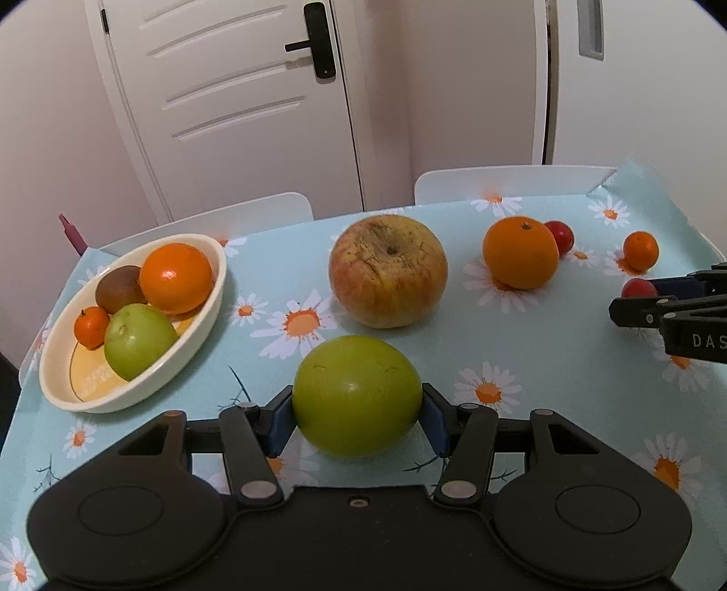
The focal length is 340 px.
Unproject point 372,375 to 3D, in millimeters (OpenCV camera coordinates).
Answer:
(4, 21, 119)

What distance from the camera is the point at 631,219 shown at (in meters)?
0.277

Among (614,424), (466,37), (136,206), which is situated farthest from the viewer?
(136,206)

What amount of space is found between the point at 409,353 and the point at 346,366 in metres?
0.092

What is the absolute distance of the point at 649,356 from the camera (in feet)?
0.557

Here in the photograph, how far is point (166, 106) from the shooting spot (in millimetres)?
862

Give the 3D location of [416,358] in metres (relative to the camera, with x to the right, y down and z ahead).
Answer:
(0.034, 0.026, 0.202)

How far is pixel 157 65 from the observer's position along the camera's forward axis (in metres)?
0.747

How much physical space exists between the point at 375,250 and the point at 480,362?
91mm

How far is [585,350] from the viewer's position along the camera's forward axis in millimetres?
185

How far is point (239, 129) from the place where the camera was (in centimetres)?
97.7

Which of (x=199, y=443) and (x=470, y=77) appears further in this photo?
(x=470, y=77)

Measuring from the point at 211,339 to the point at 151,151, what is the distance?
1156 millimetres

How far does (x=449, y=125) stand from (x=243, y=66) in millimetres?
707

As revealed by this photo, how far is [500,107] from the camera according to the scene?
1.317 feet

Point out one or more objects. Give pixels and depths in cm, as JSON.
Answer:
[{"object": "small tangerine", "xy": [91, 325], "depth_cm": 22.6}, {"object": "green apple", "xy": [357, 394], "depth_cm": 11.6}, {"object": "kiwi", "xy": [120, 287], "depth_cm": 24.7}, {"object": "cream oval bowl", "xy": [200, 318], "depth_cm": 19.9}, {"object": "big yellow-red apple", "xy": [389, 271], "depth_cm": 18.0}, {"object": "white door", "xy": [236, 92], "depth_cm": 88.3}]

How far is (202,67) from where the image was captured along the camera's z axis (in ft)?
2.615

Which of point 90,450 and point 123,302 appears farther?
point 123,302
